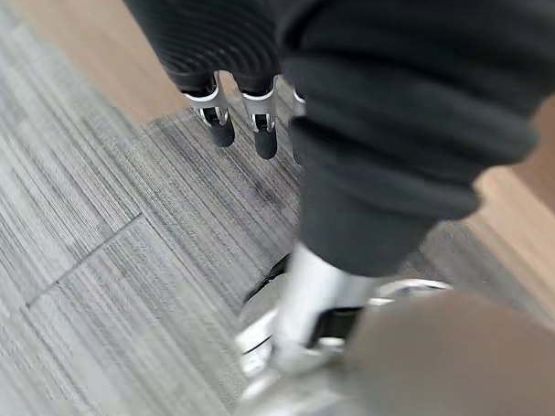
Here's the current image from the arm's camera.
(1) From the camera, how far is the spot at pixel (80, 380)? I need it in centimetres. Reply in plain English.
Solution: I'd say 50.5cm.
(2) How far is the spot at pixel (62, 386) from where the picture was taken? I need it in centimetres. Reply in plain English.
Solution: It's 50.4cm away.
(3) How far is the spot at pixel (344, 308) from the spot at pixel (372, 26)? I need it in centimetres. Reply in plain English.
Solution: About 8.8cm, straight-line.
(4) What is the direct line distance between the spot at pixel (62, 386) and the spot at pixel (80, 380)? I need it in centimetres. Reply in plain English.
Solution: Looks like 3.3cm.
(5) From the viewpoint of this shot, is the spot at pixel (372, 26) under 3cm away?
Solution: No
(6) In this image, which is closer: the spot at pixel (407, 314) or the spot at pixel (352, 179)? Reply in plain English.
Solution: Pretty sure it's the spot at pixel (352, 179).
